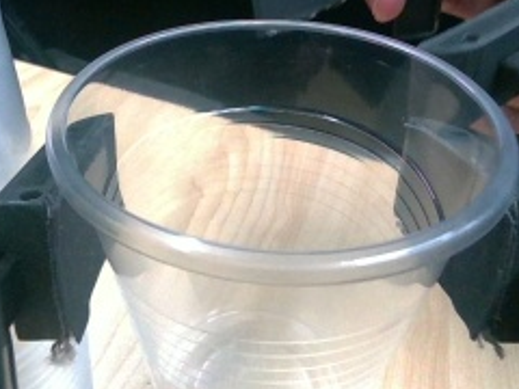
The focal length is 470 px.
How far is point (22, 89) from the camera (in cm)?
42.7
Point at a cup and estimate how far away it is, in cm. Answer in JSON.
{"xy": [262, 271], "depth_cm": 5.8}
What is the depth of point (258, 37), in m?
0.119
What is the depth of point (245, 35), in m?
0.119
